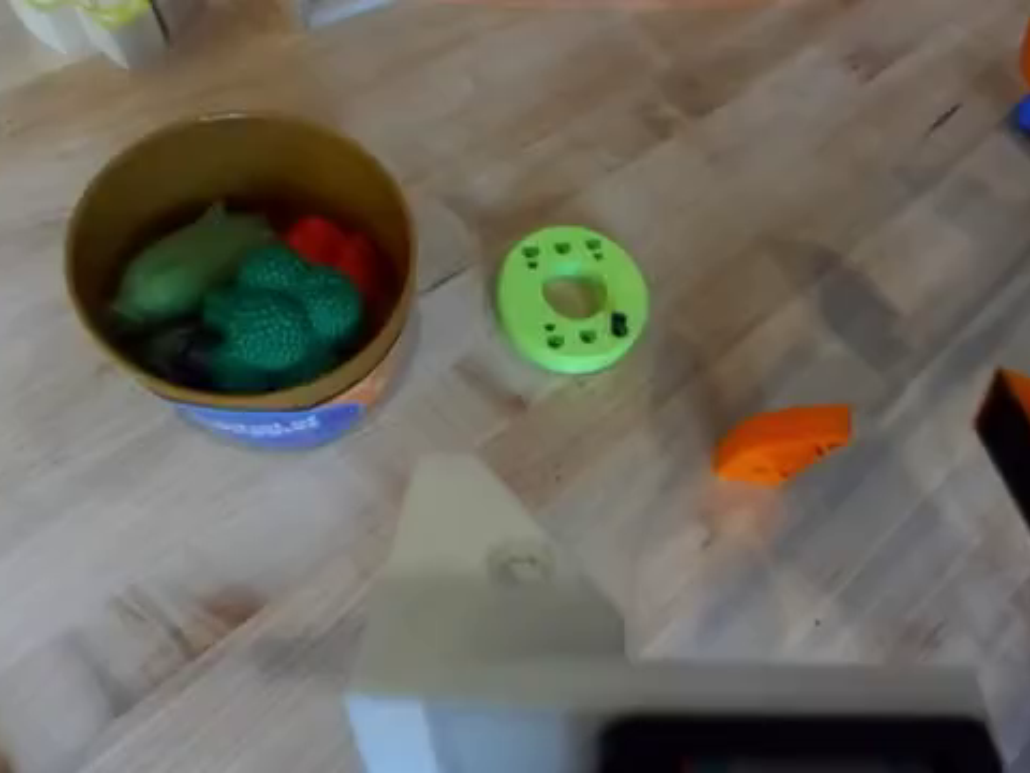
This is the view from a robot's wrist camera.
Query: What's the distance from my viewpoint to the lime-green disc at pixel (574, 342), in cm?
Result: roughly 45.8 centimetres
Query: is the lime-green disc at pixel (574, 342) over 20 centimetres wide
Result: nope
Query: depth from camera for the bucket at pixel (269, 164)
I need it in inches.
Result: roughly 15.7 inches
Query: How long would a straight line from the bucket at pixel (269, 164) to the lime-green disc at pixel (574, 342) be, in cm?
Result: roughly 18.5 centimetres
